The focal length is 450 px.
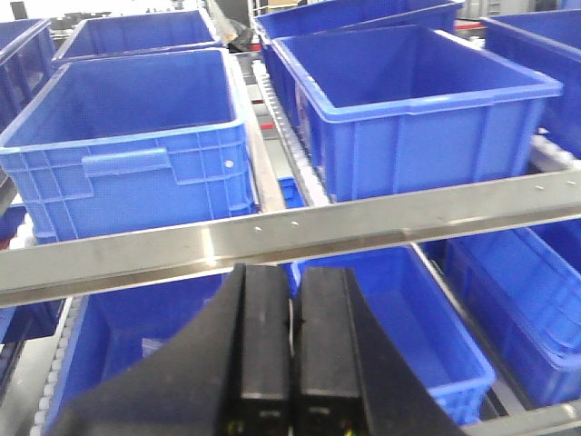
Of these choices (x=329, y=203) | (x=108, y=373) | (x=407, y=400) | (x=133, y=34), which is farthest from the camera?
(x=133, y=34)

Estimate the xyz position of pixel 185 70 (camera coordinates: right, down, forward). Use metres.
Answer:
(-0.198, -0.266, 0.940)

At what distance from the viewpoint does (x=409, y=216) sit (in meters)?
0.72

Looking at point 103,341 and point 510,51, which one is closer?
point 510,51

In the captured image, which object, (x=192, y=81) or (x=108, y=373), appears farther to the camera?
(x=108, y=373)

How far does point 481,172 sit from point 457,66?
0.907 feet

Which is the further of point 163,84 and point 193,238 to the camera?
point 163,84

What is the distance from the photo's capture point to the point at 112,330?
118.1cm

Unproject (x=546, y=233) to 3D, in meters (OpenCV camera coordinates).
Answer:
(0.755, 0.102, 1.282)

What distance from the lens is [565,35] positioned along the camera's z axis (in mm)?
1089

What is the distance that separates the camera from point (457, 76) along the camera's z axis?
0.89 m

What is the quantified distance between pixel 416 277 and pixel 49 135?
87.9 centimetres

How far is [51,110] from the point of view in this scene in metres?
0.76

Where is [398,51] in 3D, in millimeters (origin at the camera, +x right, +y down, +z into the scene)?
(273, -338, 1038)

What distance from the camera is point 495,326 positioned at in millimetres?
1094

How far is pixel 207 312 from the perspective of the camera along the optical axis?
0.308 ft

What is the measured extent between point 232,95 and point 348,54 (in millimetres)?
421

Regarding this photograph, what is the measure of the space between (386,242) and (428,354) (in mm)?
476

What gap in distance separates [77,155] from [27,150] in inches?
2.21

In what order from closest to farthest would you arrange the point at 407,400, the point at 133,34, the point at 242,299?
the point at 407,400, the point at 242,299, the point at 133,34

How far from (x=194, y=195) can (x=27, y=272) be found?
262 mm

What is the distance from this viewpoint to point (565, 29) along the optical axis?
42.64 inches

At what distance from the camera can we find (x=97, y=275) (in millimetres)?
667
